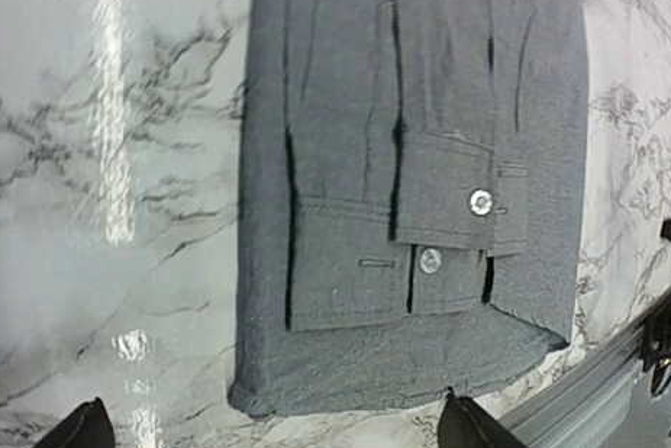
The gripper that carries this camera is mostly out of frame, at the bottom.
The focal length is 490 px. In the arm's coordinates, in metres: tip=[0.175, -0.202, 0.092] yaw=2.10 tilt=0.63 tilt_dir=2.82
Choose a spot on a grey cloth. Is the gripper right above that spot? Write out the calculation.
Grey cloth: at (418, 57)
Where the gripper would land: (160, 315)
Gap right in the picture ≈ 0.121 m
Gap up in the picture ≈ 0.103 m
Picture right, in the arm's axes = (cos(yaw), sin(yaw)) = (cos(2.10), sin(2.10)) = (-0.505, 0.863)
Picture up, in the arm's axes = (-sin(yaw), cos(yaw)) = (-0.863, -0.505)
Move = gap right × picture right + gap up × picture up = 0.121 × (-0.505, 0.863) + 0.103 × (-0.863, -0.505) = (-0.150, 0.052) m
New position = tip + move = (0.175, -0.202) + (-0.150, 0.052) = (0.025, -0.150) m
Length of the move = √((-0.150)² + 0.052²) = 0.159 m
Lined up (within 0.02 m)? 0.159 ≥ 0.02, so no
